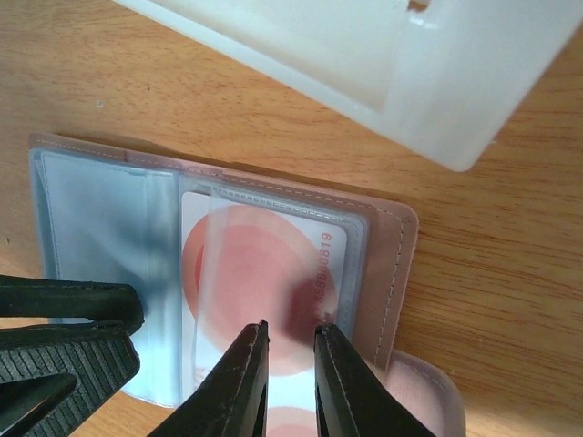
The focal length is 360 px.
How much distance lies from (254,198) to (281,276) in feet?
0.076

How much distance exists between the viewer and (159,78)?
116 mm

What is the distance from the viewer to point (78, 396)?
0.094m

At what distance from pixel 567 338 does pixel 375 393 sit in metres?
0.051

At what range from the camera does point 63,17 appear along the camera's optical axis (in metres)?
0.132

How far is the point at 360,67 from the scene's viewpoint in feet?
0.286

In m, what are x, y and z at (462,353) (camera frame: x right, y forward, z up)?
(0.044, 0.090, -0.035)

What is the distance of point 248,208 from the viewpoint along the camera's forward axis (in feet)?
0.335

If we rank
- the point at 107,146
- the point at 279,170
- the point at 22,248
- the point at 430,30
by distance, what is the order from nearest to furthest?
the point at 430,30 < the point at 279,170 < the point at 107,146 < the point at 22,248

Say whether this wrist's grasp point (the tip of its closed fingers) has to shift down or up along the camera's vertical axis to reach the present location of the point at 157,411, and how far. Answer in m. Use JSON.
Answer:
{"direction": "down", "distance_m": 0.054}

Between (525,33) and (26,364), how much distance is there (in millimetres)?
133

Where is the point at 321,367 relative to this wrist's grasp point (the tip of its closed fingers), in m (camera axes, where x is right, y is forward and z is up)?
(0.007, -0.013, -0.001)

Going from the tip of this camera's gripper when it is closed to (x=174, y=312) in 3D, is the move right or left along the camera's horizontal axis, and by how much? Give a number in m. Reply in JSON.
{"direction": "left", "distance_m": 0.041}

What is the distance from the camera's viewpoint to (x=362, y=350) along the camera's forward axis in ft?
0.319

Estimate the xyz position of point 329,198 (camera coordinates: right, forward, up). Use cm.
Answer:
(1.1, 9.6, 0.5)

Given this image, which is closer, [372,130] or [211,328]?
[372,130]

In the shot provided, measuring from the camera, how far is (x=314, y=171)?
0.321ft

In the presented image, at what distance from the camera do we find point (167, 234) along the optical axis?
12.0 cm

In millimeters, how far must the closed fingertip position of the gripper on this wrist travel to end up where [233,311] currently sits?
24

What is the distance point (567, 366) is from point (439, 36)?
7.9 cm

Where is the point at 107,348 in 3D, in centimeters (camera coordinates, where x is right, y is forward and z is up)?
(-4.9, 9.5, -3.6)

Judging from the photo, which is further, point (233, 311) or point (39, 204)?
point (39, 204)

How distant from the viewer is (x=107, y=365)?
0.316 feet

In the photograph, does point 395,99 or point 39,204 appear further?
point 39,204

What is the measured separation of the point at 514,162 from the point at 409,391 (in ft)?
0.209

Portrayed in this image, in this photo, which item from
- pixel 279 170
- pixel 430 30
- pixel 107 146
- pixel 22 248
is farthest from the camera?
pixel 22 248
